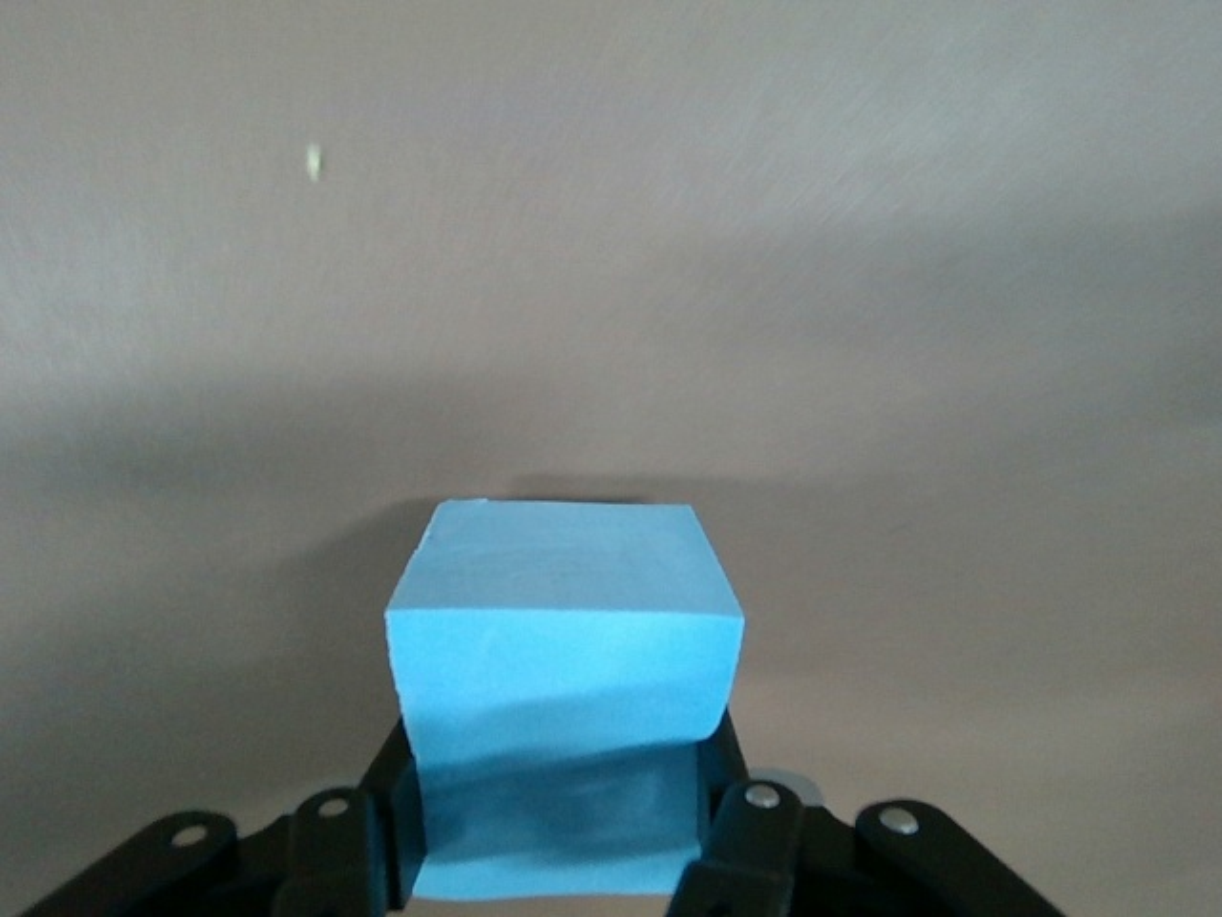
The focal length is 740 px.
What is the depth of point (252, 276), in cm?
18.3
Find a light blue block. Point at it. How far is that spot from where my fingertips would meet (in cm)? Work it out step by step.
Where the fingertips would meet: pixel (567, 730), depth ≈ 16.4 cm
Light blue block: pixel (566, 635), depth ≈ 12.2 cm
Ahead = object depth - fingertip depth = 12.2 - 16.4 = -4.2 cm
Right of the fingertips ≈ 0.3 cm
Down from the fingertips ≈ -3.1 cm
Distance = √(ahead² + right² + down²) = √((-4.2)² + 0.3² + (-3.1)²) = 5.2 cm
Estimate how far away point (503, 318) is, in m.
0.192
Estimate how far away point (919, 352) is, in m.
0.206
